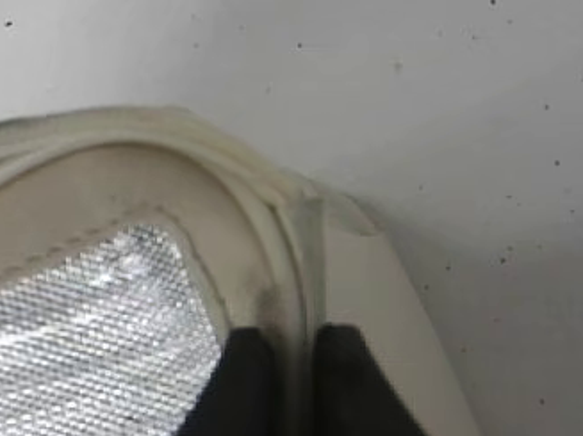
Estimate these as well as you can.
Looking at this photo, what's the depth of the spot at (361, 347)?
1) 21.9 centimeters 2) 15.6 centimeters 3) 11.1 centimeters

3

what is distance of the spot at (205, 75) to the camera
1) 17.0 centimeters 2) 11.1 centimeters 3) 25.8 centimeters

3

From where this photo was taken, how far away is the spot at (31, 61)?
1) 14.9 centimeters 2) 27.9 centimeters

2

